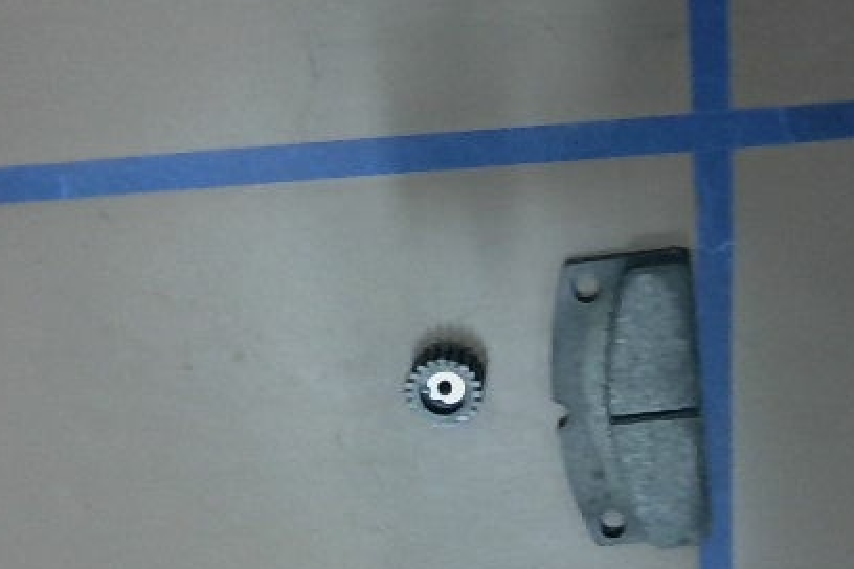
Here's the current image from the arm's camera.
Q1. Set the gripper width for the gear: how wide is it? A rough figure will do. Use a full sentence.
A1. Measured across, the gear comes to 21mm.

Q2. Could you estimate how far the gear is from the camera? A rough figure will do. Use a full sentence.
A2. In camera coordinates, the gear has a depth of 271mm.

